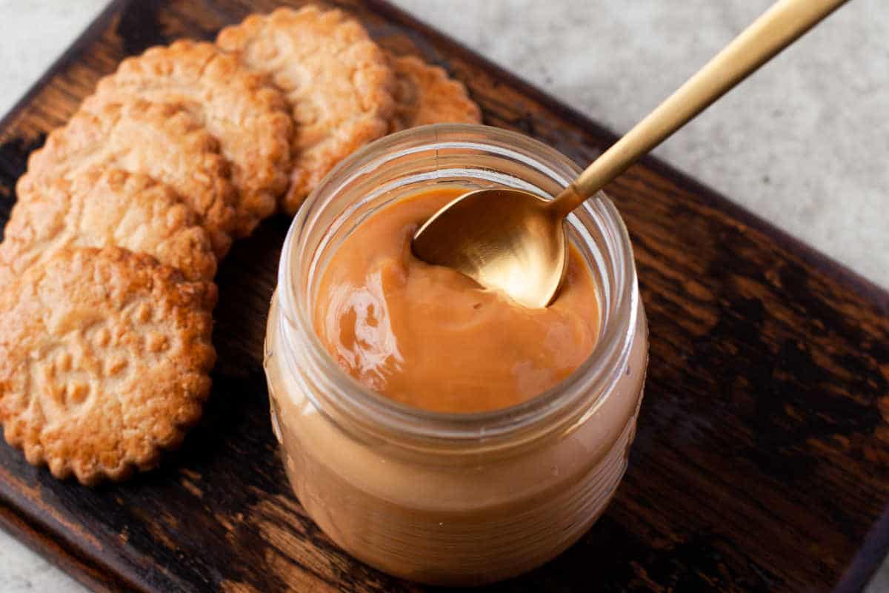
<question>Please estimate how far the spoon bowl at (498,243) lies from the spot at pixel (113,367).</question>
<answer>About 10.1 cm.</answer>
<question>Is it the cookie at (147,155) or the glass jar at (435,455) that's closer to the camera?</question>
<answer>The glass jar.</answer>
<question>depth of the spoon bowl at (498,243)</question>
<answer>About 34.6 cm.</answer>
<question>Check whether the spot at pixel (748,508) lies at a greater depth than the jar rim at (477,422). Write 1 for yes and 0 for no.</question>
<answer>1</answer>
<question>For this image, determine the depth of the spot at pixel (514,417).</question>
<answer>About 29.8 cm.</answer>
<question>How long would a straight line from the jar rim at (477,422) to the cookie at (147,155) be?</question>
<answer>About 15.5 cm.</answer>
<question>Estimate how far the spot at pixel (728,230) lies from the glass jar at (435,455) in the physical scene.</question>
<answer>About 14.3 cm.</answer>
<question>What's the z-distance of the spot at pixel (113,367) from the camera?</question>
<answer>About 38.3 cm.</answer>
